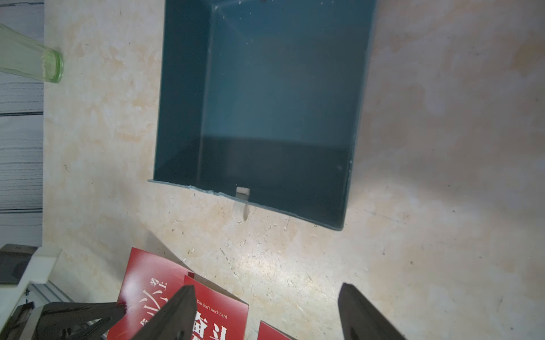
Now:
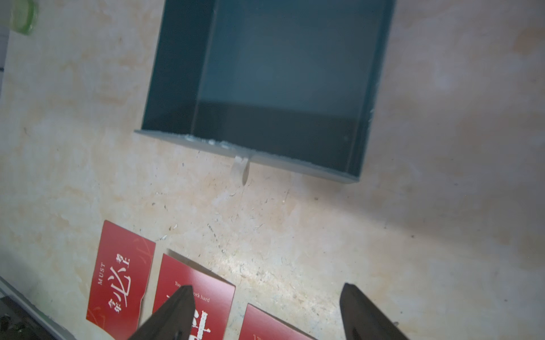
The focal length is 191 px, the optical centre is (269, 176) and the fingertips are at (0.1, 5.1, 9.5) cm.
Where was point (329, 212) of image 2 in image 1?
[328, 238]
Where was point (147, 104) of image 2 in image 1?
[156, 153]
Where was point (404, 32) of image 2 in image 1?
[392, 56]
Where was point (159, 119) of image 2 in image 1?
[169, 162]
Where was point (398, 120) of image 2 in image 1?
[390, 147]
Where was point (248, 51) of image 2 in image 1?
[243, 87]
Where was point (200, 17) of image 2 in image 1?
[196, 61]
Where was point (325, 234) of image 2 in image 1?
[326, 259]
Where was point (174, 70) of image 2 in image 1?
[177, 116]
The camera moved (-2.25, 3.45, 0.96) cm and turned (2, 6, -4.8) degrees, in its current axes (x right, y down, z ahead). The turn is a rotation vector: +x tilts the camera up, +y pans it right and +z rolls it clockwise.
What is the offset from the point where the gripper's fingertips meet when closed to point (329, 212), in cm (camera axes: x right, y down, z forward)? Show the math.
Same point in image 1: (328, 238)
Lens distortion: small
With the camera's turn undone = (328, 238) rotated by (-2, -6, 4.8) degrees = (302, 248)
Parallax in y = 248 - 212 = 36 px
Pixels from centre = 248 - 176 = 72 px
Depth = (focal length * move down - pixels from centre * move ahead) / parallax = (191 * 3.45 - 72 * 0.96) / 36 = (658.95 - 69.12) / 36 = 589.83 / 36 = 16.4 cm
Right of the camera: about 5.2 cm
Down from the camera: about 2.9 cm
From the fingertips = (right, down, depth) - fingertips = (5.2, 2.9, 16.4) - (0.1, 5.1, 9.5) = (5.1, -2.2, 6.9) cm
Between the fingers? no
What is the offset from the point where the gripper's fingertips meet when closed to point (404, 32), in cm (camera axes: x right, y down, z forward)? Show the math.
Same point in image 1: (392, 56)
Lens distortion: small
With the camera's turn undone = (392, 56) rotated by (-2, -6, 4.8) degrees = (372, 81)
Parallax in y = 81 - 32 = 49 px
Pixels from centre = 81 - 176 = -95 px
Depth = (focal length * move down - pixels from centre * move ahead) / parallax = (191 * 3.45 - (-95) * 0.96) / 49 = (658.95 - (-91.2)) / 49 = 750.15 / 49 = 15.3 cm
Right of the camera: about 10.9 cm
Down from the camera: about -10.8 cm
From the fingertips = (right, down, depth) - fingertips = (10.9, -10.8, 15.3) - (0.1, 5.1, 9.5) = (10.8, -15.9, 5.8) cm
Between the fingers? no
